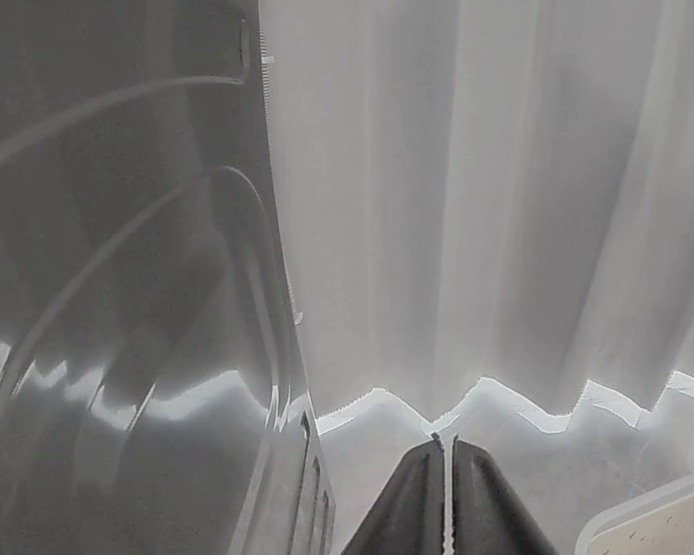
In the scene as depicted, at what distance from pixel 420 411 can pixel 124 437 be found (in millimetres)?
650

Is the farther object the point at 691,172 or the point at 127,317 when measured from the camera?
the point at 691,172

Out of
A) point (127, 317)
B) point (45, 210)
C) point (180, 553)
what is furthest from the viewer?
point (180, 553)

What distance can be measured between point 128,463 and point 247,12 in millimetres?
271

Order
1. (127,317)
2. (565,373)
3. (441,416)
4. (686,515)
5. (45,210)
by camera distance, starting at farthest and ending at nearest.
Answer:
(441,416) → (565,373) → (686,515) → (127,317) → (45,210)

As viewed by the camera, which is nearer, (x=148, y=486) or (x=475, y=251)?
(x=148, y=486)

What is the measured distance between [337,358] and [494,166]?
396 millimetres

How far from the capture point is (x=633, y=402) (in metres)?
0.697

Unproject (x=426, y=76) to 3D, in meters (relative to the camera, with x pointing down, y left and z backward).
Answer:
(-0.226, -0.084, -0.443)

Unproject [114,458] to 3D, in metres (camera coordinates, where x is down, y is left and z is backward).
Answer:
(0.072, 0.094, -0.162)

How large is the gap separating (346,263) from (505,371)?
37.4 cm

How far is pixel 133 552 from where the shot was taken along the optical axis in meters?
0.164

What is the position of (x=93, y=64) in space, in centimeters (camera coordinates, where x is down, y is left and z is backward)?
(-7.3, 9.6, -13.7)

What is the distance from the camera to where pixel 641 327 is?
2.019 feet

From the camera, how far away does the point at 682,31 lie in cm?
38.9

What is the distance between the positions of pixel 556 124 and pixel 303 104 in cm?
32.5

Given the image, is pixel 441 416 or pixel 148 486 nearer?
pixel 148 486

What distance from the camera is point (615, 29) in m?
0.378

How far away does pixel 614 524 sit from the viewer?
262 millimetres

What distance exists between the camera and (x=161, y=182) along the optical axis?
19.5cm

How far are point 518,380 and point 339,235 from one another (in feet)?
1.422

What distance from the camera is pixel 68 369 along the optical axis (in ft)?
0.459

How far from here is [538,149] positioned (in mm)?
525
